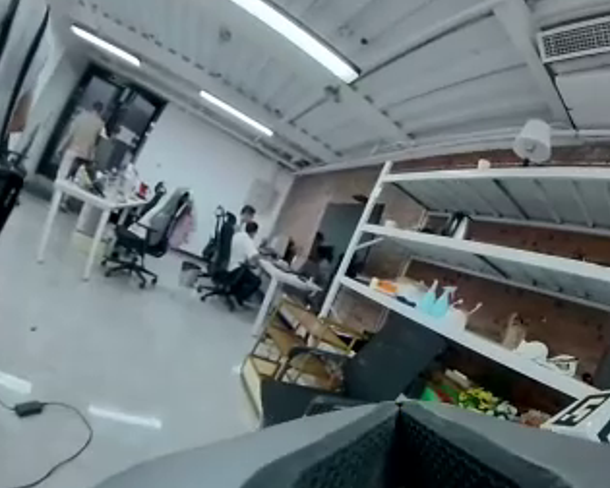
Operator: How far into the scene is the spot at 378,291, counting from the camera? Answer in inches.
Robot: 70.0 inches
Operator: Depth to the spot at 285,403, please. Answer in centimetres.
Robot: 126.4 centimetres
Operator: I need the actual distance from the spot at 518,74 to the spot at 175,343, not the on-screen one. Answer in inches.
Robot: 137.2 inches
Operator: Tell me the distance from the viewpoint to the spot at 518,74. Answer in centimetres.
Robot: 165.4 centimetres
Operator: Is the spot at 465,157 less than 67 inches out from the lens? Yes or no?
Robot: No
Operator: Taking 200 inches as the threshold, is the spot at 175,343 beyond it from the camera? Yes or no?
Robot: No
